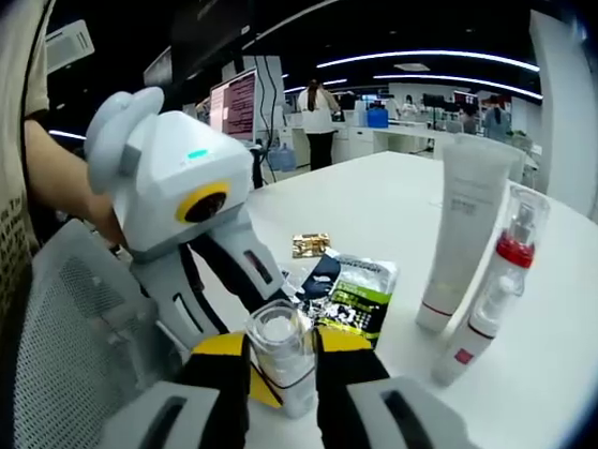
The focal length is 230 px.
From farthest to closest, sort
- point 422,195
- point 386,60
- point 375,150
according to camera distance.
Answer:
point 386,60, point 375,150, point 422,195

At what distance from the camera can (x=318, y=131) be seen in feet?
8.84

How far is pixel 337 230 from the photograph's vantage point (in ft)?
1.36

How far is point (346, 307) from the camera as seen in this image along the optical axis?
9.57 inches

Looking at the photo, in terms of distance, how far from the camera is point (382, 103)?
452.9 centimetres

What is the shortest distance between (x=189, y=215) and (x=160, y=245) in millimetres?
26

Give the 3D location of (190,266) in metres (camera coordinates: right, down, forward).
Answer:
(-0.070, 0.027, 0.131)

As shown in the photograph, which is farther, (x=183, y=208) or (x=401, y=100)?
(x=401, y=100)

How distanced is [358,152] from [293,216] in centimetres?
246.0

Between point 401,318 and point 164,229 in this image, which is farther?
point 401,318

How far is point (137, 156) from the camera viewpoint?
7.2cm

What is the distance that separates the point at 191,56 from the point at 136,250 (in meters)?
0.80

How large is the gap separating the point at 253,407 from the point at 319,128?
2.90 meters

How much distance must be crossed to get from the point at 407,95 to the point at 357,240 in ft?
18.45

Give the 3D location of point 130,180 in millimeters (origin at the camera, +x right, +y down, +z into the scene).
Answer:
(-72, -20, 75)

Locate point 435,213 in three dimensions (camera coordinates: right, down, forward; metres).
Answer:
(0.305, -0.026, 0.435)

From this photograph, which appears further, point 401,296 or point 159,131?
point 401,296

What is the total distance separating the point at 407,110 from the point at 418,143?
1.66 m

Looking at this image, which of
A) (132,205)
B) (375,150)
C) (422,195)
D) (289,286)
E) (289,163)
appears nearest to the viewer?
(132,205)

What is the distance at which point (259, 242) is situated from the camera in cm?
15.4

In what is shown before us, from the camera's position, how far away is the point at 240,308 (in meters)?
0.26

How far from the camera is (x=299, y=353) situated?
10.2cm

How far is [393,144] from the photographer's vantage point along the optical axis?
8.984ft
